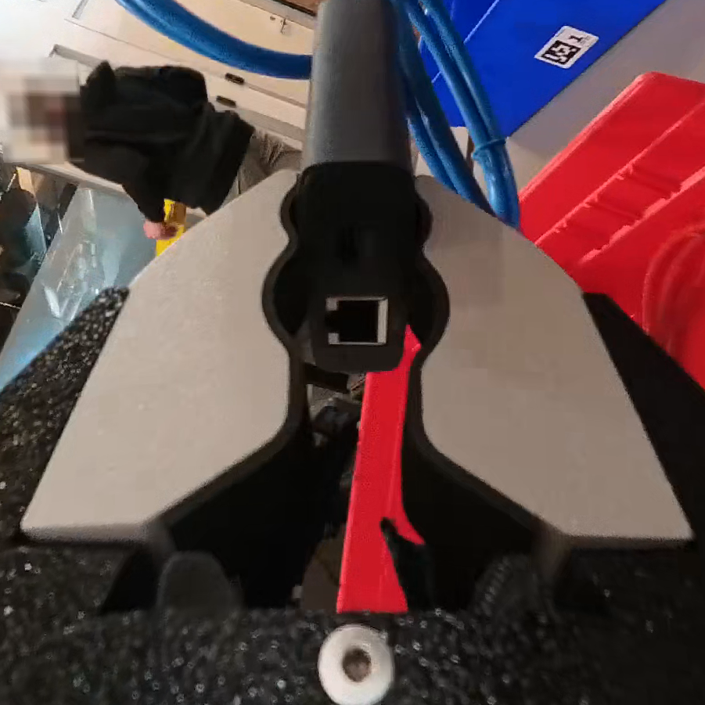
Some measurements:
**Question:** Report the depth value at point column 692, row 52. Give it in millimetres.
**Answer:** 353 millimetres

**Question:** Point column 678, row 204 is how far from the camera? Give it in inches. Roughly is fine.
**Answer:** 11 inches

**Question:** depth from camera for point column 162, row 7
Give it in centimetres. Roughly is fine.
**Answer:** 12 centimetres

